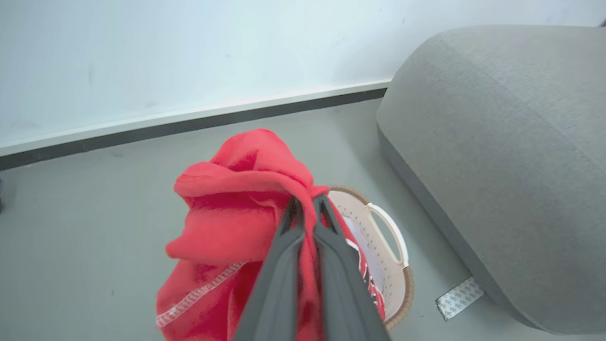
Is the basket at <407, 289> farther from the camera than the spot at pixel <154, 283>? Write 1 for yes and 0 for no.
Answer:
0
Estimate how far from the lens the spot at pixel <451, 183> is.
Answer:
428mm.
For the log: distance between the basket at <407, 289> and the spot at pixel <440, 132>?
Answer:
286mm.
Is distance camera to the spot at pixel <440, 132> smaller than 700mm? Write 1 for yes and 0 for no.
Answer:
1
I want to know how far the spot at pixel <140, 242> is from the camera.
Answer:
464mm.
